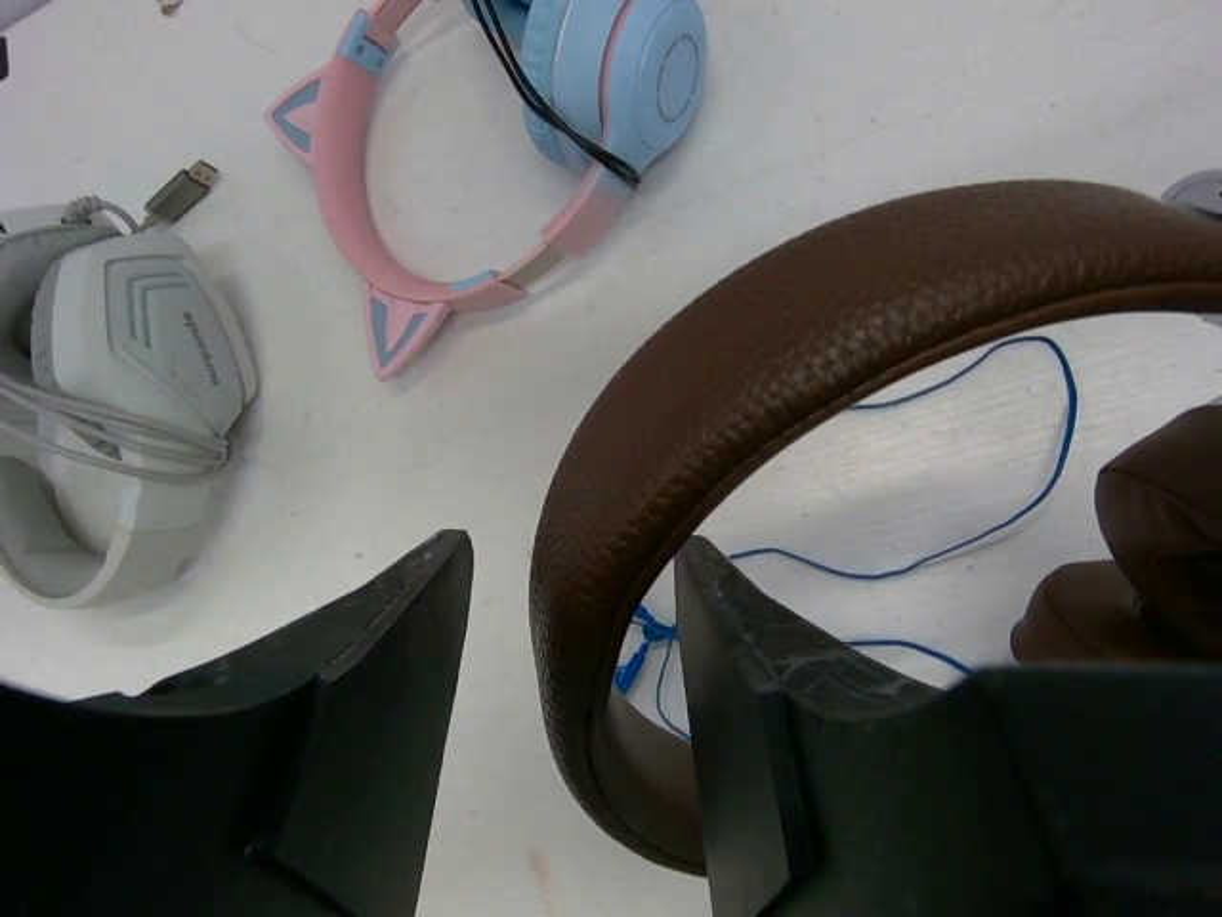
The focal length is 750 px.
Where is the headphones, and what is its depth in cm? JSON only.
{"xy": [125, 358], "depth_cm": 34.2}
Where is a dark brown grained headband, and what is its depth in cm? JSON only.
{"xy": [902, 285], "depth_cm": 7.9}
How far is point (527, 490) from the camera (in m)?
0.355
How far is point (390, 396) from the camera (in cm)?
38.7
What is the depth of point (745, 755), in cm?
7.6
